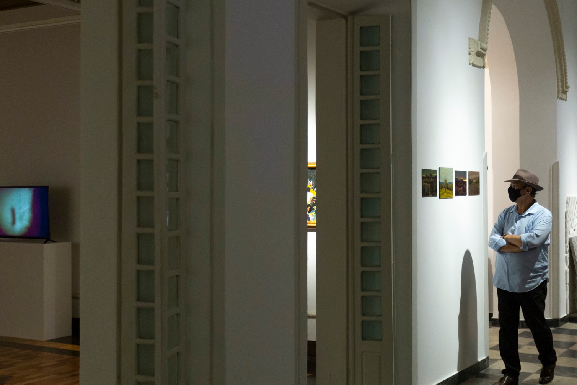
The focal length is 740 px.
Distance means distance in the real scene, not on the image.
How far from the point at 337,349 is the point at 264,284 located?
208cm

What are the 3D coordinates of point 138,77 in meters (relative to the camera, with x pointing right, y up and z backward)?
(-0.73, 0.56, -3.59)

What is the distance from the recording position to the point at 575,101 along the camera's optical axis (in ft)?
34.6

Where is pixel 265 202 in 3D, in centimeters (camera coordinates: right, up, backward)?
(-13, -6, -415)

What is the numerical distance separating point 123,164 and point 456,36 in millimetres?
4008

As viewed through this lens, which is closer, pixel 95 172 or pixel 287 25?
pixel 95 172

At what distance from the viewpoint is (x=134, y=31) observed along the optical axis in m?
3.55

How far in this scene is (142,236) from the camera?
11.8ft

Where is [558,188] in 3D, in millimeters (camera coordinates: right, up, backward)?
(3542, 56, -9619)

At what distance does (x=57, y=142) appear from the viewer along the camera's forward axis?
405 inches

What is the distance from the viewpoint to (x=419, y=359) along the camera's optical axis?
592cm

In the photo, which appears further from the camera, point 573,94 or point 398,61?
point 573,94

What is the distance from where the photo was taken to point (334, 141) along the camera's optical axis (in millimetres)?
5961

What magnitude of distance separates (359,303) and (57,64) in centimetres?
636

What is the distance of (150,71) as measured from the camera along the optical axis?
3574mm

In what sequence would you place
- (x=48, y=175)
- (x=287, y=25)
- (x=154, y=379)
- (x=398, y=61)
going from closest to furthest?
(x=154, y=379), (x=287, y=25), (x=398, y=61), (x=48, y=175)

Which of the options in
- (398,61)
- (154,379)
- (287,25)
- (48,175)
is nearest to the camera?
(154,379)

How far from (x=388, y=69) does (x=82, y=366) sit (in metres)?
3.32

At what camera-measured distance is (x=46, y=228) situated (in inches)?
390

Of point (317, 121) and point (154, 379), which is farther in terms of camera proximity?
point (317, 121)

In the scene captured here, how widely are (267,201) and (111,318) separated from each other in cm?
108

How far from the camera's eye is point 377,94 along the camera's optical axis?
5874 millimetres

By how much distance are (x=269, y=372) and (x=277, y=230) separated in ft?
2.62
